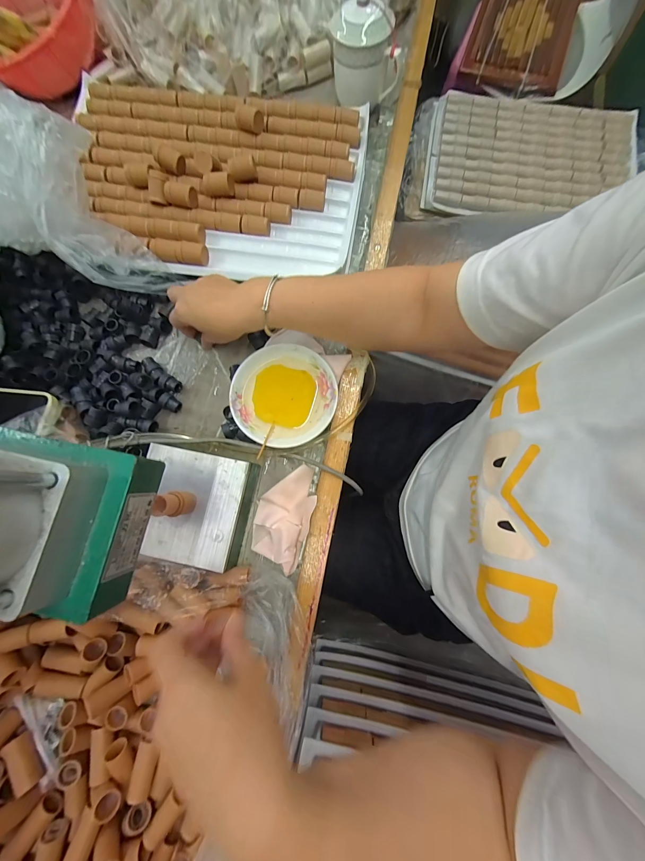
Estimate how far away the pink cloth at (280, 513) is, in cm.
37.4
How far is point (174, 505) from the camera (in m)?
0.31
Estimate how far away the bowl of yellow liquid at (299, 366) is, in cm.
39.9
